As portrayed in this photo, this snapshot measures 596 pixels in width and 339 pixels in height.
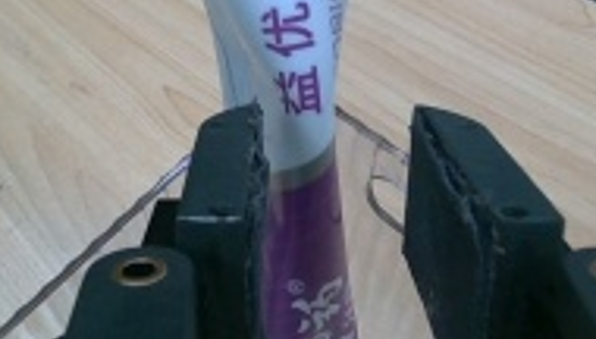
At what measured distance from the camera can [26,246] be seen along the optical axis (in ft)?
0.85

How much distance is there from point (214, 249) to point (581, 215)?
232 millimetres

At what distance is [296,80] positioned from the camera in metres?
0.09

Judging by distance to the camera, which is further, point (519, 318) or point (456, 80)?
point (456, 80)

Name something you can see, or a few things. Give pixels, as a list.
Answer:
- clear ribbed glass (384, 167)

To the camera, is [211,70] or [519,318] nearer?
[519,318]

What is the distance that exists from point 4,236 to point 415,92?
0.18m

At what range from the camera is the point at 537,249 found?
0.235 feet

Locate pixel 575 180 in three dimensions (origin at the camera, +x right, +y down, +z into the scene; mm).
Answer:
(112, 4, 279)

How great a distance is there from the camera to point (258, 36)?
3.42 inches

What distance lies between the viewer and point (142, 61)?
1.031 feet

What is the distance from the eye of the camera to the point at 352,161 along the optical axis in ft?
0.49

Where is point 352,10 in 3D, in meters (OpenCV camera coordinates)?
(0.027, -0.079, 0.337)

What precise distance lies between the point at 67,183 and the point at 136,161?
29 mm

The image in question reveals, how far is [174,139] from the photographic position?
0.950 ft

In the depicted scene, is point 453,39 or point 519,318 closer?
point 519,318

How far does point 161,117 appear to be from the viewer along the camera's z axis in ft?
0.97

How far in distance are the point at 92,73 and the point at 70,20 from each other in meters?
0.04
